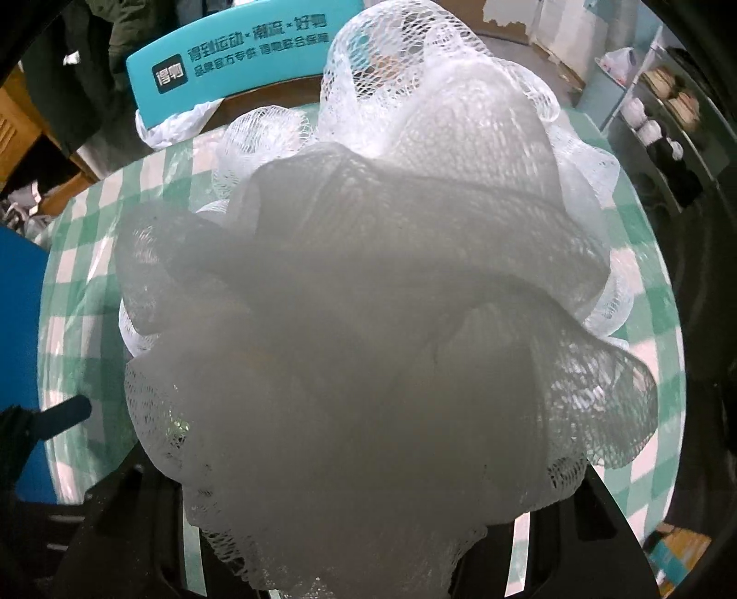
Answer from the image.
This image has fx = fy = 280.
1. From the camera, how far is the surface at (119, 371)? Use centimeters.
Relative to the camera, the surface at (119, 371) sits at a depth of 14.3 cm.
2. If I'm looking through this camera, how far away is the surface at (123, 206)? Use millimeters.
From the lens, the surface at (123, 206) is about 167 mm away.
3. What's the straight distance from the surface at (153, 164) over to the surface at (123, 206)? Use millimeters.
distance from the surface at (153, 164) to the surface at (123, 206) is roughly 43 mm
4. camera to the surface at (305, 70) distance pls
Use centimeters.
The surface at (305, 70) lies at roughly 27.3 cm from the camera.
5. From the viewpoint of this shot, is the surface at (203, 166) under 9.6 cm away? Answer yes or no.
No.
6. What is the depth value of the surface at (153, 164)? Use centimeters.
From where the picture was taken, the surface at (153, 164) is about 16.8 cm away.
